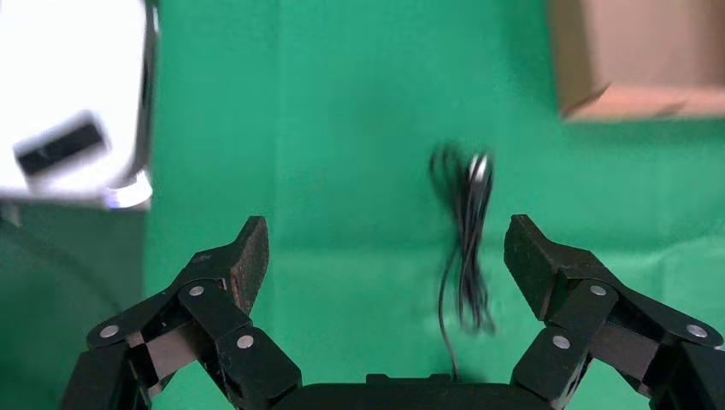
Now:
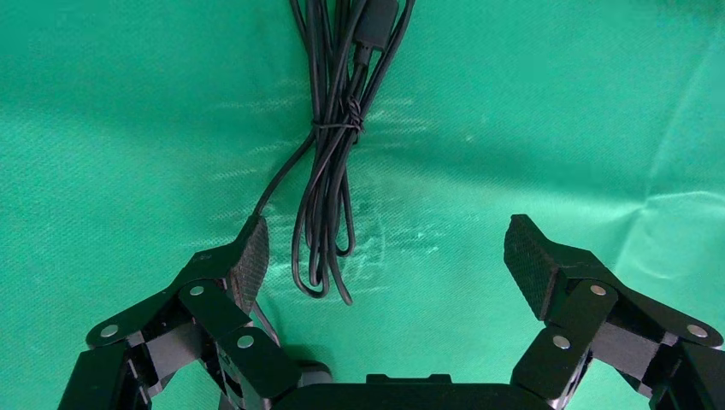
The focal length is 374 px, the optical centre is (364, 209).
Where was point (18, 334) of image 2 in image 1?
[310, 377]
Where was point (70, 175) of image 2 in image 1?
[336, 286]
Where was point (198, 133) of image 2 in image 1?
[390, 257]
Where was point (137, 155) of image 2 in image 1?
[364, 272]
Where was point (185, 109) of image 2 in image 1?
[383, 247]
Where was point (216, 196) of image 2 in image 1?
[400, 288]
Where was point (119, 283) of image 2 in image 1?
[356, 342]
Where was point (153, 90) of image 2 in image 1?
[369, 241]
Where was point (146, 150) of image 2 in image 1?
[368, 269]
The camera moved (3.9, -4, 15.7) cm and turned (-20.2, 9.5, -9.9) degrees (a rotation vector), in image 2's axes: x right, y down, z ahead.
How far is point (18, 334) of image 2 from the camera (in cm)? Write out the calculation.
In image 1: (310, 377)
Lens distortion: small
Corrected for the turn = (310, 377) rotated by (20.2, -9.5, 9.9) degrees = (235, 223)
Shift in x = 235 − 18 = 217 px
Pixels from centre = 235 − 364 = -129 px
Depth = (focal length × move right − pixels from centre × move ahead) / shift = (374 × 3.9 − (-129) × 15.7) / 217 = (1458.6 − (-2025.3)) / 217 = 3483.9 / 217 = 16.1 cm
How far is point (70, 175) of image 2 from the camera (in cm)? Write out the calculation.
In image 1: (336, 286)
Lens distortion: small
Corrected for the turn = (336, 286) rotated by (20.2, -9.5, 9.9) degrees = (271, 142)
Shift in x = 271 − 70 = 201 px
Pixels from centre = 271 − 364 = -93 px
Depth = (focal length × move right − pixels from centre × move ahead) / shift = (374 × 3.9 − (-93) × 15.7) / 201 = (1458.6 − (-1460.1)) / 201 = 2918.7 / 201 = 14.5 cm
